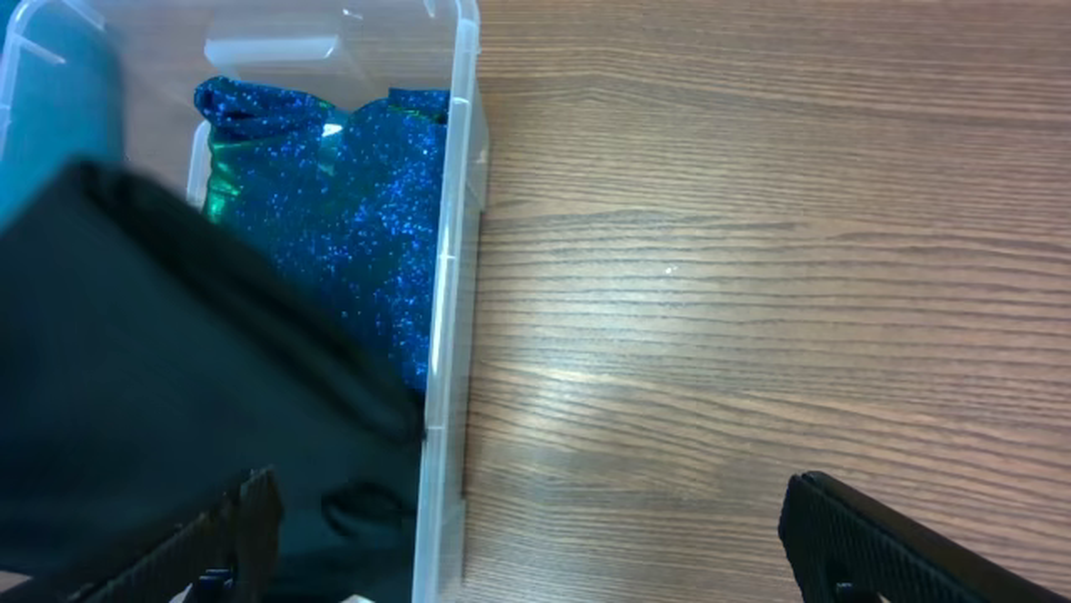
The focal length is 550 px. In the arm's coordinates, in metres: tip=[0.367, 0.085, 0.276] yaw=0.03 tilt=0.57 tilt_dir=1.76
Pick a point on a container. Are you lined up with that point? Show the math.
Container: pixel (109, 59)
Spot straight below the gripper: (573, 403)
Gap right in the image ≈ -0.303 m
Gap up in the image ≈ 0.226 m
Image right, in the arm's axes = (cos(yaw), sin(yaw)) = (cos(0.03), sin(0.03)) = (1.000, 0.030)
Image up, in the arm's axes = (-sin(yaw), cos(yaw)) = (-0.030, 1.000)
Move = gap right × image right + gap up × image up = -0.303 × (1.000, 0.030) + 0.226 × (-0.030, 1.000) = (-0.310, 0.217) m
Target = tip + move = (0.367, 0.085) + (-0.310, 0.217) = (0.057, 0.302) m
Length of the move = √((-0.310)² + 0.217²) = 0.378 m
Lined up (within 0.02 m)? 0.378 ≥ 0.02, so no
